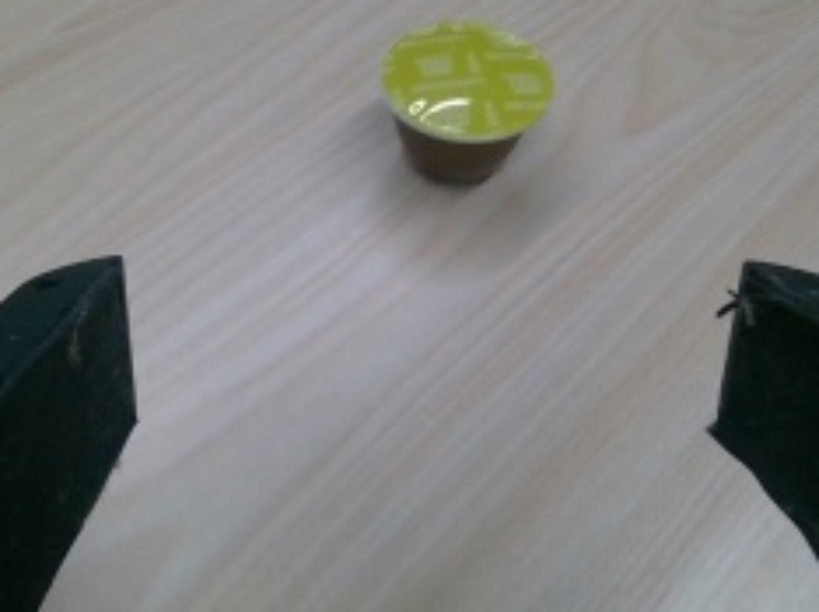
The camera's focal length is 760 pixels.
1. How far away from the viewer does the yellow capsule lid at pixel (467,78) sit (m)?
0.237 m
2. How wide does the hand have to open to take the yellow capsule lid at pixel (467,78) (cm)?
5.2 cm
